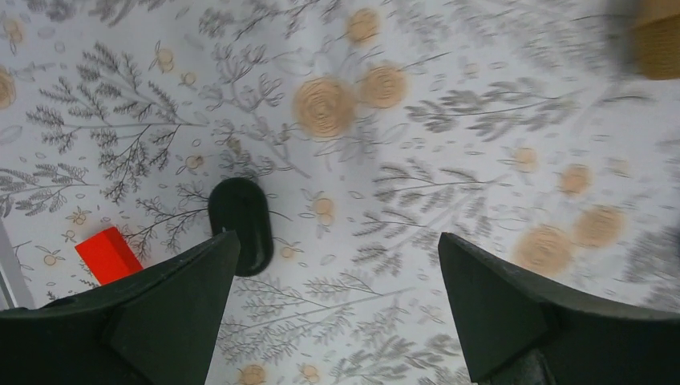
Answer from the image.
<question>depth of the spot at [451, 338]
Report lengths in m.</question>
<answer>I'd estimate 0.255 m.</answer>
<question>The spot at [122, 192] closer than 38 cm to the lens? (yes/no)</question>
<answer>yes</answer>
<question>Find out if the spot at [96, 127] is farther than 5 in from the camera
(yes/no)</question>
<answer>yes</answer>
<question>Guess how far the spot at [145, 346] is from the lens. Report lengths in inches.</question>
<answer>I'd say 3.1 in.</answer>
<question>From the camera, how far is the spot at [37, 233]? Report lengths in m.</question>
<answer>That's 0.248 m.</answer>
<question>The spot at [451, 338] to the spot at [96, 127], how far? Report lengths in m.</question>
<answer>Around 0.291 m.</answer>
